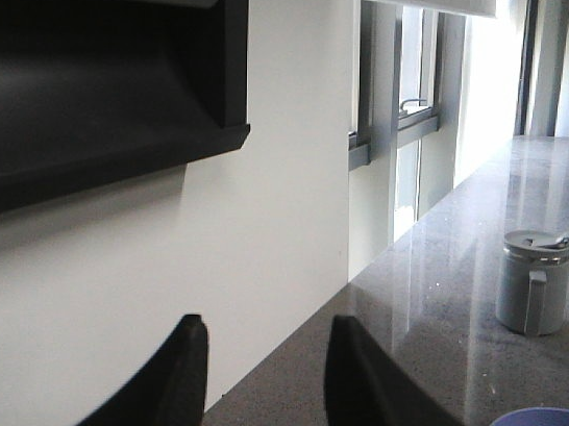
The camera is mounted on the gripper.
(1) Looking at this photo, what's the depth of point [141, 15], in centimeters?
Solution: ~37.8 centimeters
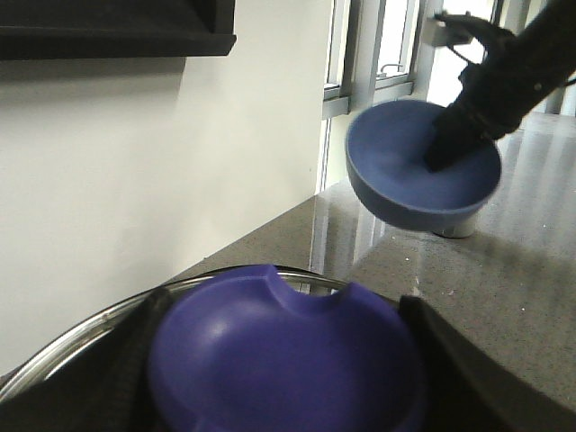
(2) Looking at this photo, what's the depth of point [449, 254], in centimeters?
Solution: ~71.8 centimeters
